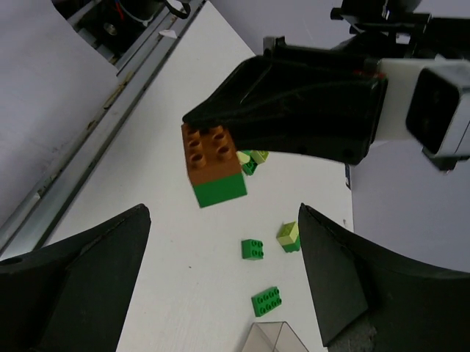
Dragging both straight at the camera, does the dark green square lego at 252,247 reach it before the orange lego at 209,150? no
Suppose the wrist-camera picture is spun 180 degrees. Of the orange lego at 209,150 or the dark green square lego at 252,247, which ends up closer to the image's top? the dark green square lego
